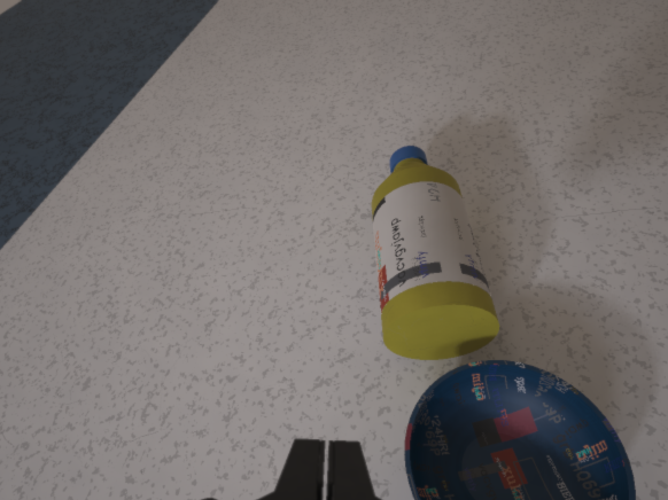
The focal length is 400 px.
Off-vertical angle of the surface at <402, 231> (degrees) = 66
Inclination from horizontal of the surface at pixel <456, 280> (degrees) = 20
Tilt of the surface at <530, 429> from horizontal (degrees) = 30
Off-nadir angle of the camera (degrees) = 42
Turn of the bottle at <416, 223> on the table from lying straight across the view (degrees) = 90
